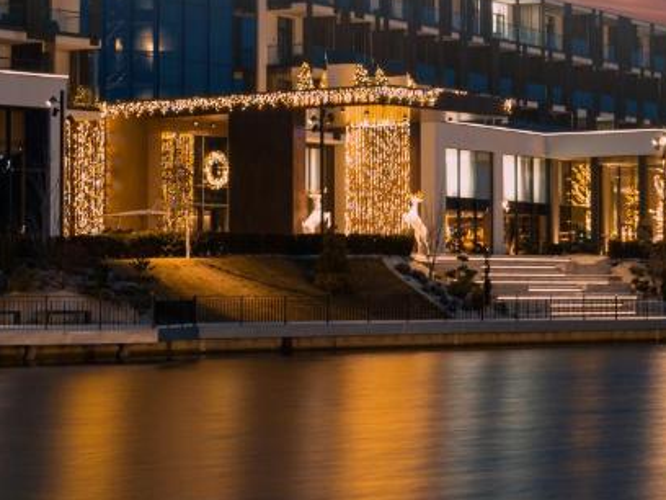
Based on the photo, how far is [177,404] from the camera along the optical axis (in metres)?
31.6

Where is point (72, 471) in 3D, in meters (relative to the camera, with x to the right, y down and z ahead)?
(-2.85, 2.43, 21.28)

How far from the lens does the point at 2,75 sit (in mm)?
72995

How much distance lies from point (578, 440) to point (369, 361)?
20.9m

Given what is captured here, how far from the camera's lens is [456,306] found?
68.0 meters

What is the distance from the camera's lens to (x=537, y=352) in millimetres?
53409

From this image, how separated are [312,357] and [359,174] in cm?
3110

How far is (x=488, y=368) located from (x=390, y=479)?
23.3m

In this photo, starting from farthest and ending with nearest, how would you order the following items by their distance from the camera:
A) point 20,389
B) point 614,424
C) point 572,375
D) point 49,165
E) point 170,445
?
1. point 49,165
2. point 572,375
3. point 20,389
4. point 614,424
5. point 170,445

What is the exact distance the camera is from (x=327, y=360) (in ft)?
156

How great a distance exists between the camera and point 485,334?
57067 millimetres

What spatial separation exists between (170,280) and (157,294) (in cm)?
225

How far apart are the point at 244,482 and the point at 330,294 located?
148 ft

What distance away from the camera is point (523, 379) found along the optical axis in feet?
130

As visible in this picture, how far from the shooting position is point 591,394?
3531cm

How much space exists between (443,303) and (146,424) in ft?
135

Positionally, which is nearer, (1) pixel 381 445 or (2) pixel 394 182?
(1) pixel 381 445

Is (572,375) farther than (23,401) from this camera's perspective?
Yes

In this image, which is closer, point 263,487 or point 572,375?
point 263,487

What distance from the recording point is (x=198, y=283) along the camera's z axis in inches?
2496

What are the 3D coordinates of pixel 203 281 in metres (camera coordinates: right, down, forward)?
(-4.24, 1.05, 63.68)

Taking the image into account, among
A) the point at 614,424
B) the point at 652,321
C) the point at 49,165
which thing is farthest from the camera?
the point at 49,165

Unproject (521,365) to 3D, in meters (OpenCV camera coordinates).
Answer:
(4.35, 2.66, 45.84)
